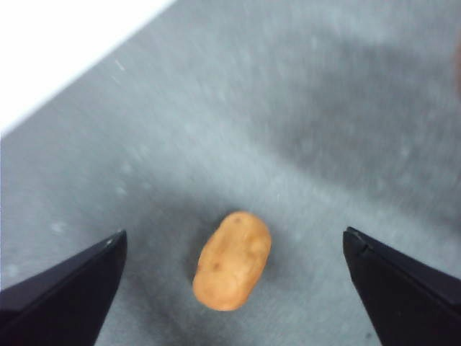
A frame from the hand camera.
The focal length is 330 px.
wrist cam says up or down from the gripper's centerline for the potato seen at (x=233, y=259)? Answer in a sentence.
In image space, the end effector points at the potato seen at (x=233, y=259) after moving down.
